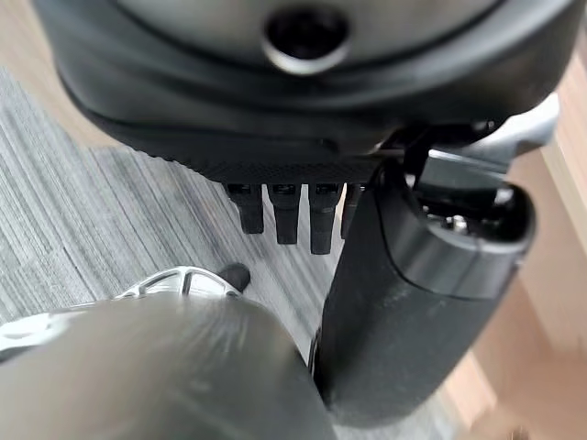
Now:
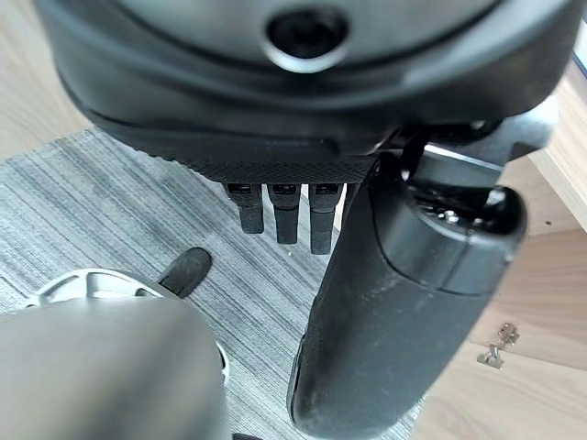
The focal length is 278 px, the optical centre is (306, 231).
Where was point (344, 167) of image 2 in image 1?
on the gripper
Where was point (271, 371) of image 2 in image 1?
hidden
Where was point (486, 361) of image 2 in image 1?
out of view
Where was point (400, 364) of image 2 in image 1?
moved
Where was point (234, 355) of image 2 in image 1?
hidden
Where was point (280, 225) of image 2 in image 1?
on the gripper
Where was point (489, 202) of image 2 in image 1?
on the gripper
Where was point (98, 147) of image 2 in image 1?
hidden
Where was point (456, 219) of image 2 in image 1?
on the gripper
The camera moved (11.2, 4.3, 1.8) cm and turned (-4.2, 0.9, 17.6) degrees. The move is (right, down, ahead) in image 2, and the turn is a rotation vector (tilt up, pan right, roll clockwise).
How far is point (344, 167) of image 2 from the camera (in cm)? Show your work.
In image 1: it moves with the camera, so can't triangulate
Estimated depth: about 8.0 cm
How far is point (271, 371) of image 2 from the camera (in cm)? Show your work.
In image 1: hidden, so can't triangulate
Estimated depth: about 58.2 cm
